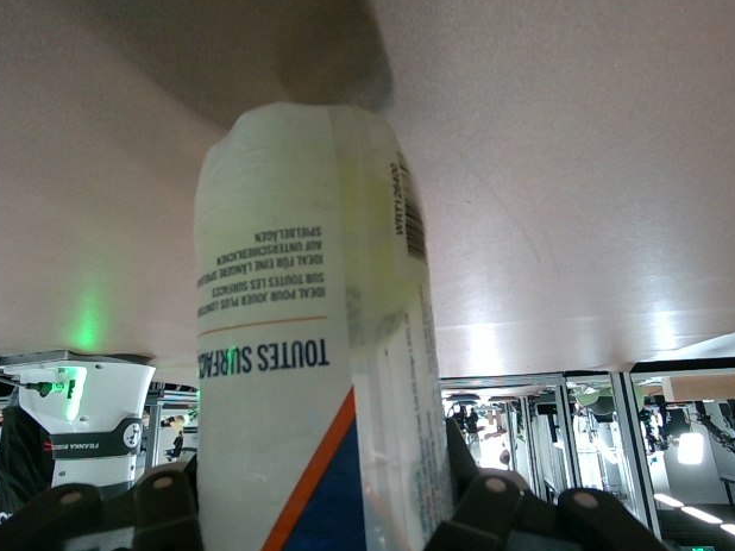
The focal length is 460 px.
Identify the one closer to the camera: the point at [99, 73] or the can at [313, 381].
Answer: Between the point at [99, 73] and the can at [313, 381], the one closer to the camera is the can at [313, 381].
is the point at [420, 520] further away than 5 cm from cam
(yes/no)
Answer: yes
